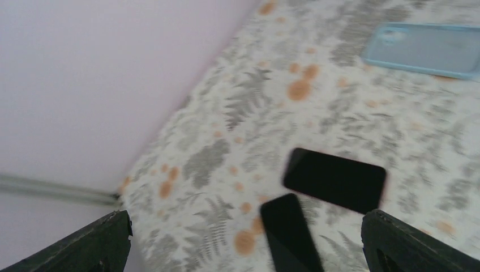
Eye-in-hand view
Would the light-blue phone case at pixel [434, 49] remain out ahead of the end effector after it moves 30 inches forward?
no
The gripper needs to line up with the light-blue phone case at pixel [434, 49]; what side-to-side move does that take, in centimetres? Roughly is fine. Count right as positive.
28
